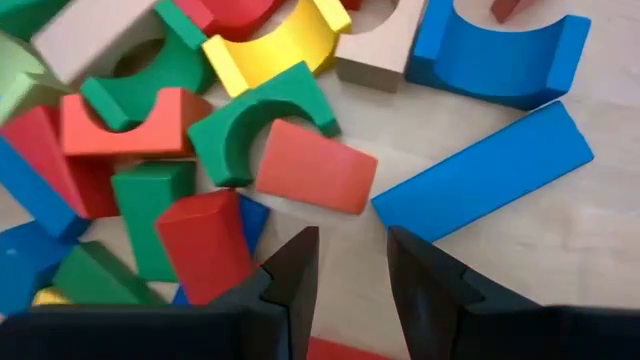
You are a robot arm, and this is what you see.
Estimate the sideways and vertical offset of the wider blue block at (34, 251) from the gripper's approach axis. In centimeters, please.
Left 15.7 cm and down 3.5 cm.
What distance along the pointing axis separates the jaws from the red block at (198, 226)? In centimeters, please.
2.2 cm.
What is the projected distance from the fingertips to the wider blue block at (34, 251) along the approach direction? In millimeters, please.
45 mm.
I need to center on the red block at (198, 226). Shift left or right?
Left.
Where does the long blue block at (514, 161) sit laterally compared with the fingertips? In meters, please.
Right 0.071 m.
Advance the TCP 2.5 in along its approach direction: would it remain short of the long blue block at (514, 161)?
No.
